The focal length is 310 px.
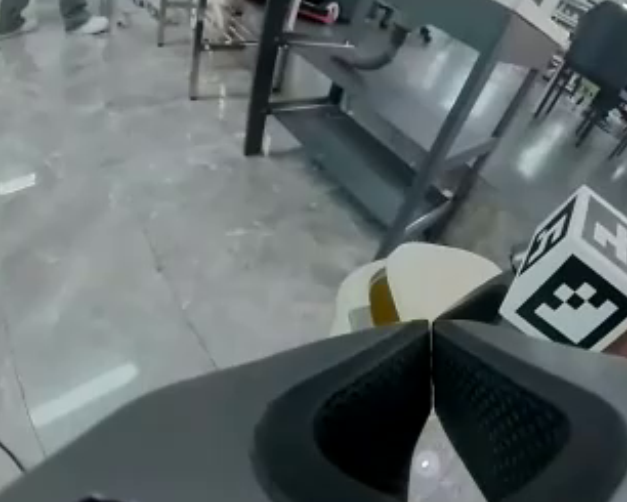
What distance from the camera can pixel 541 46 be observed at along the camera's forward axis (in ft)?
1.349

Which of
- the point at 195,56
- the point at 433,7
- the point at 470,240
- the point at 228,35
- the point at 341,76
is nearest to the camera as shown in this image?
the point at 433,7

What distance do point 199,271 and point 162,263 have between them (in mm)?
95

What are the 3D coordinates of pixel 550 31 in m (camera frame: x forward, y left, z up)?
(0.382, -0.444, 0.429)

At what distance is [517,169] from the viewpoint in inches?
36.12

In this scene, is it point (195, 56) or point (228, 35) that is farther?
point (228, 35)

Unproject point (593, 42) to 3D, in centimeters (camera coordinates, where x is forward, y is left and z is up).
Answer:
(85.9, -133.1, 101.0)

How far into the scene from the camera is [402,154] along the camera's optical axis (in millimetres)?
1003

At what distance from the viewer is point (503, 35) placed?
0.312m

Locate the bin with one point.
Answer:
[406, 281]

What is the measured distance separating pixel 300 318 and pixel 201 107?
965 millimetres

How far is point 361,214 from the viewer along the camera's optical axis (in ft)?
3.433

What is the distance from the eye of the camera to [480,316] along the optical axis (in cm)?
24.0

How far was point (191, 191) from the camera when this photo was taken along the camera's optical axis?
3.207 ft

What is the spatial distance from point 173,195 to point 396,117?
27.19 inches

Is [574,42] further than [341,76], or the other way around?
[574,42]

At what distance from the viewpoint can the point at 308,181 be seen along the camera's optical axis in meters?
1.104

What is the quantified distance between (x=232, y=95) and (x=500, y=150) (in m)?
1.207
